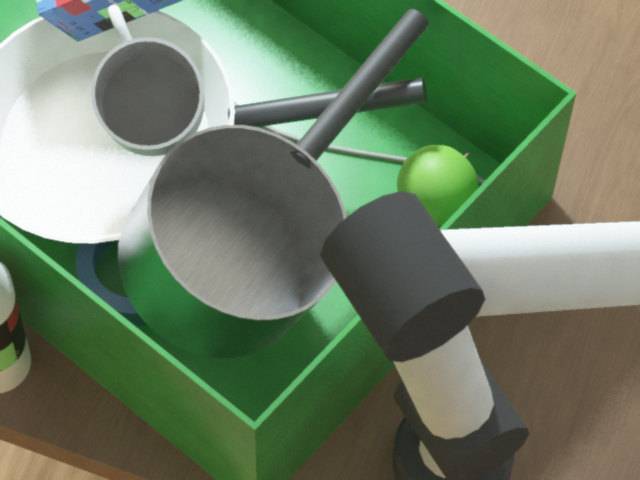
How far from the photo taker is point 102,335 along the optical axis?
62.32 inches

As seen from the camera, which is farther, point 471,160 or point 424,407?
point 471,160

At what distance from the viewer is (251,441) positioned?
1.51 metres

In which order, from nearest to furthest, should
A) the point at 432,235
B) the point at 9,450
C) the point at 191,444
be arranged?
the point at 432,235 → the point at 191,444 → the point at 9,450

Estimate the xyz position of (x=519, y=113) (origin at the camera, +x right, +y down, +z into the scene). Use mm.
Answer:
(172, -109, 1712)

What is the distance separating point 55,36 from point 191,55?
0.13 m

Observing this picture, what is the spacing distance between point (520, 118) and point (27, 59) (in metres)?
0.44

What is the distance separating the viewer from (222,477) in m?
1.63

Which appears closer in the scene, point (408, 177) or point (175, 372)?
point (175, 372)

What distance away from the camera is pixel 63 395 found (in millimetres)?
1680

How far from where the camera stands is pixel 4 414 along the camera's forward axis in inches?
65.79

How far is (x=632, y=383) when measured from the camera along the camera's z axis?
169.5 centimetres

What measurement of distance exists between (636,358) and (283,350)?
30.4cm

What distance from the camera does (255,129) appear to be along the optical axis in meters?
1.62

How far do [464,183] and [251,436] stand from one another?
0.33 metres

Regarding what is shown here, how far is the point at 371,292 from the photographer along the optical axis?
1259mm

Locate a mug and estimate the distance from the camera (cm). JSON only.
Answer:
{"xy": [147, 92], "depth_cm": 167.1}

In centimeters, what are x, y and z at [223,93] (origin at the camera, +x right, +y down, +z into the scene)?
(-8.4, -12.8, 173.6)
